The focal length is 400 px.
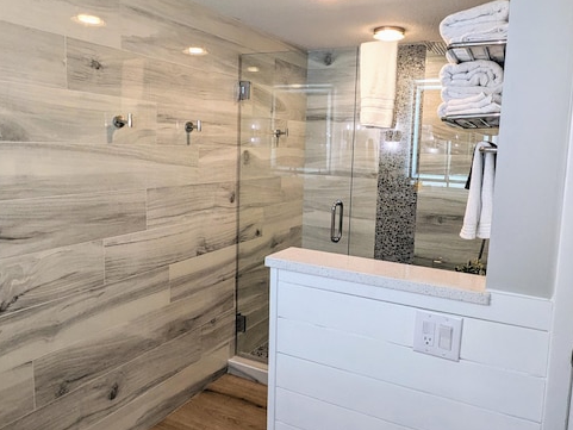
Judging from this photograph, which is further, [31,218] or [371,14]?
[371,14]

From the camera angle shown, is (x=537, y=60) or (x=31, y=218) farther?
(x=31, y=218)

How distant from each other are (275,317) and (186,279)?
1100 millimetres

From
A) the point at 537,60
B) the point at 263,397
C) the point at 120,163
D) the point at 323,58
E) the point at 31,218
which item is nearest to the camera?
the point at 537,60

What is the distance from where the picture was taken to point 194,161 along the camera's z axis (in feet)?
7.95

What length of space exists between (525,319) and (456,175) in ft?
6.67

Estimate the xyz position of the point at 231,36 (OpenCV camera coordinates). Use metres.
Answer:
(-0.35, -1.16, 2.57)

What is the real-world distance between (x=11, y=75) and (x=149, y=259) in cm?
105

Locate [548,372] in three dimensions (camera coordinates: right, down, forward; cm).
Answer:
(72, 43, 108)

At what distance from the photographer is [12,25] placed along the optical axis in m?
1.54

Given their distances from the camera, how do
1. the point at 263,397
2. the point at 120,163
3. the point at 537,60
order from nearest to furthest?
the point at 537,60
the point at 120,163
the point at 263,397

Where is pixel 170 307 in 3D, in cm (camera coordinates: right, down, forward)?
(-65, 53, 241)

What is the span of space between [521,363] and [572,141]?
0.63 meters

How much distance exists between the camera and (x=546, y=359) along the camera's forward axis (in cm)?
108

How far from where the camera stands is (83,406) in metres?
2.01

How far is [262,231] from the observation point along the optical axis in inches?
121

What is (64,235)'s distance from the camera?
1819 millimetres

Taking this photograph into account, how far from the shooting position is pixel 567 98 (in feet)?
3.18

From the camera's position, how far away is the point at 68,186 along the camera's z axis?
5.91ft

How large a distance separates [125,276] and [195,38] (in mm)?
1375

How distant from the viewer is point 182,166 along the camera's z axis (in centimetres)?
234

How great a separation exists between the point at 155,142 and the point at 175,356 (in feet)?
4.15
